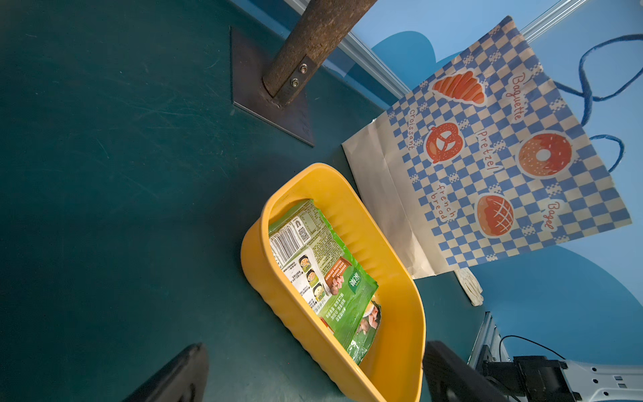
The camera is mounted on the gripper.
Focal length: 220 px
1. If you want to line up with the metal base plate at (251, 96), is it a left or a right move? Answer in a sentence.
To grasp the metal base plate at (251, 96), the jaws have to slide left.
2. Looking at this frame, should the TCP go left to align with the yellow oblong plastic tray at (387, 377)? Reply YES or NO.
NO
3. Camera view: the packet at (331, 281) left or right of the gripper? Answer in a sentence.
To line up with the packet at (331, 281), the gripper must shift right.
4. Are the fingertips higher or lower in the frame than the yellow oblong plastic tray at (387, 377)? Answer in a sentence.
In the frame, the fingertips appear higher than the yellow oblong plastic tray at (387, 377).
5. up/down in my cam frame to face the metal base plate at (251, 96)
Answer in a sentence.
In this camera frame, the fingers aim at the metal base plate at (251, 96) once they move up.
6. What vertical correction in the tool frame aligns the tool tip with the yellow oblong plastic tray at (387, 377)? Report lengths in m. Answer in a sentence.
The up/down move of the end effector in its own frame that lines it up with the yellow oblong plastic tray at (387, 377) is 0.176 m down.
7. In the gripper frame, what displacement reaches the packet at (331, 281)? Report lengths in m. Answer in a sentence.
In the end effector's own frame, reaching the packet at (331, 281) takes a move of 0.016 m right, 0.094 m down and 0.139 m forward.
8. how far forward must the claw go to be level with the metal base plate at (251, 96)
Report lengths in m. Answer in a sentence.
In the gripper's forward direction, the gap from the tips to the metal base plate at (251, 96) measures 0.261 m.
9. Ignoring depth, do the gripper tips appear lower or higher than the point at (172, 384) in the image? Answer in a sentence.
In the image, the gripper tips appear higher than the point at (172, 384).
